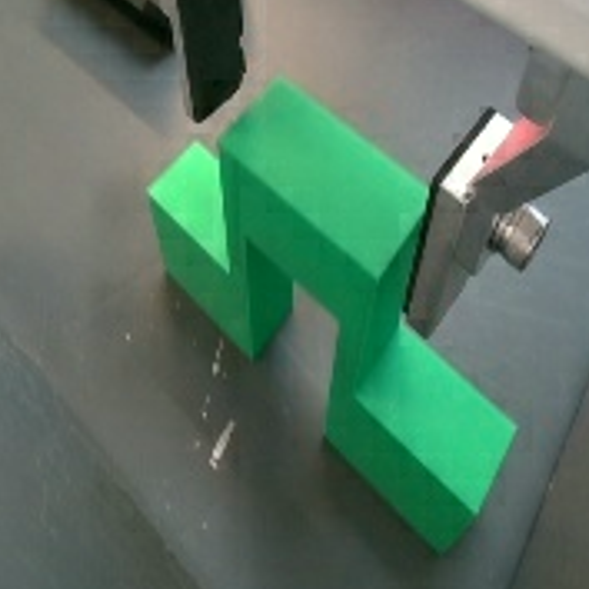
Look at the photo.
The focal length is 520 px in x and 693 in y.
What depth does the camera see the spot at (x=178, y=81) at? Report lengths in cm. Reply in plain English.
It's about 31.8 centimetres away.
What depth does the camera see the spot at (x=141, y=394) at? Report lengths in cm. Reply in plain English.
It's about 23.3 centimetres away.
What depth does the camera see the spot at (x=131, y=28) at? Report lengths in cm. Reply in plain English.
It's about 33.9 centimetres away.
What depth does the camera see the spot at (x=470, y=464) at? Report lengths in cm. Reply in plain English.
It's about 17.6 centimetres away.
What depth does the camera see the spot at (x=457, y=48) at? Report lengths in cm. Reply in plain English.
It's about 33.6 centimetres away.
